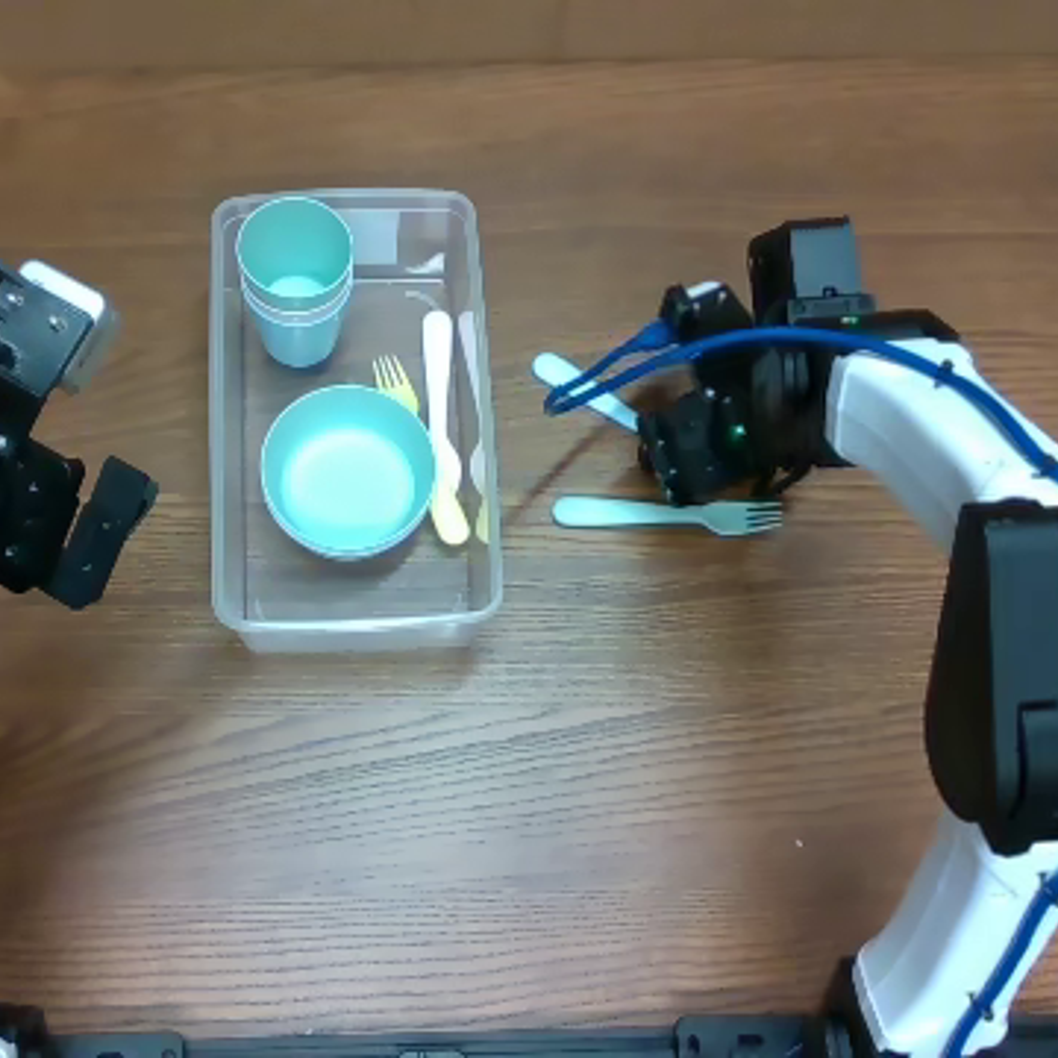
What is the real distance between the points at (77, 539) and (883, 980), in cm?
44.7
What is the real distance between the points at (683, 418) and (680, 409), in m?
0.006
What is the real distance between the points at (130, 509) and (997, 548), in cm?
34.6
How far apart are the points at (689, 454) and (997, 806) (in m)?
0.39
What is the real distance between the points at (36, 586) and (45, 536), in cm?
2.6
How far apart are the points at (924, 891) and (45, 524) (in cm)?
42.9
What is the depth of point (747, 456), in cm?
84.1
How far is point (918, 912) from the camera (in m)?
0.62
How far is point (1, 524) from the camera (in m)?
0.57
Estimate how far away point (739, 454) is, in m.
0.84
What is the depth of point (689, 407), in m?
0.86
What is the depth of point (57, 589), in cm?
59.1
